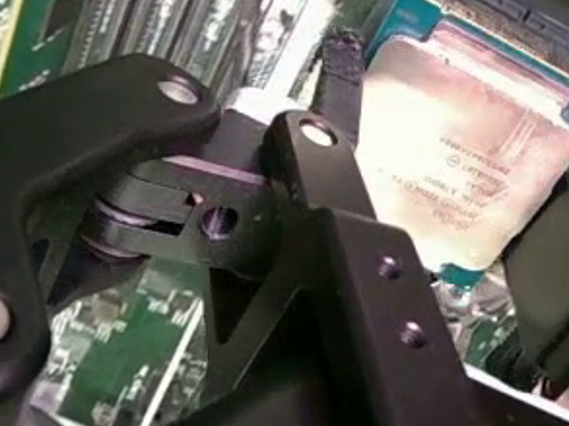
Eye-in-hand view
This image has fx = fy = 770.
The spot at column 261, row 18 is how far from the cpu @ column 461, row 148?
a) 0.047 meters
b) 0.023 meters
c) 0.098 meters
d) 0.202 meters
a)
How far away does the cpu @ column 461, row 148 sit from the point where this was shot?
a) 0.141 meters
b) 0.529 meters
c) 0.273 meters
a)
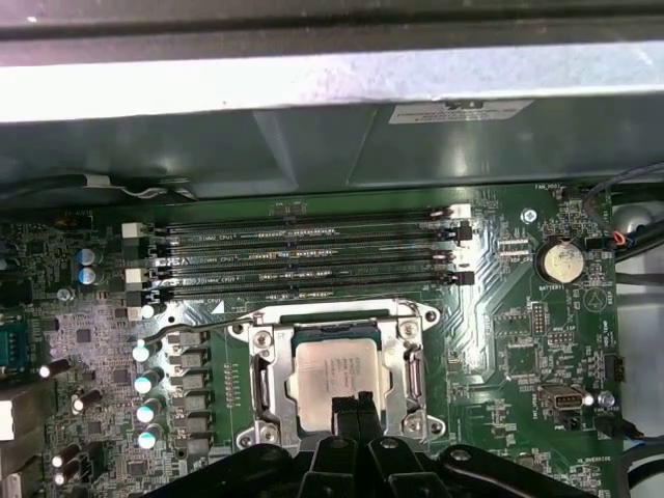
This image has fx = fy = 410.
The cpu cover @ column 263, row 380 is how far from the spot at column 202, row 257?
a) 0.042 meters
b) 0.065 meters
b)
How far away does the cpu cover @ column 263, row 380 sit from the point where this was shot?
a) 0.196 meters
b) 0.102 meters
a)
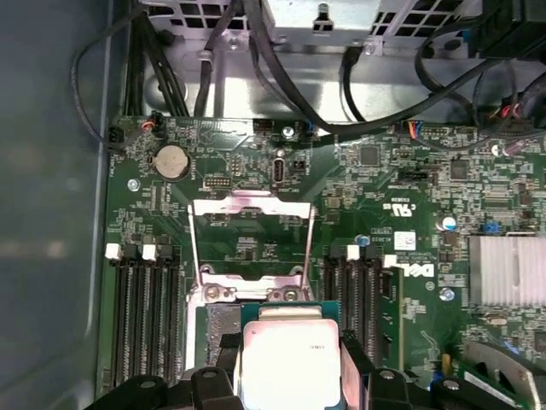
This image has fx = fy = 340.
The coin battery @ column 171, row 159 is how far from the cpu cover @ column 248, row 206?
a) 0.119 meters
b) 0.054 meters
b)
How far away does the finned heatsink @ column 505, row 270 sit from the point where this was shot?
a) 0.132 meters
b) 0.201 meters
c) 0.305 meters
b)
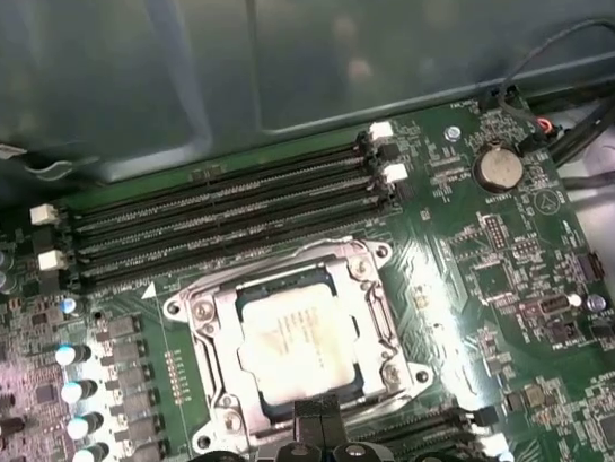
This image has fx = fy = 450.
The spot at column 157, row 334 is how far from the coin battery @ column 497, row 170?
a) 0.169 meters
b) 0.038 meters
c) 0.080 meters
a)
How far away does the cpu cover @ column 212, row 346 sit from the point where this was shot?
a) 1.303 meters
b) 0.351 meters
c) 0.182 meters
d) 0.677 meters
c)
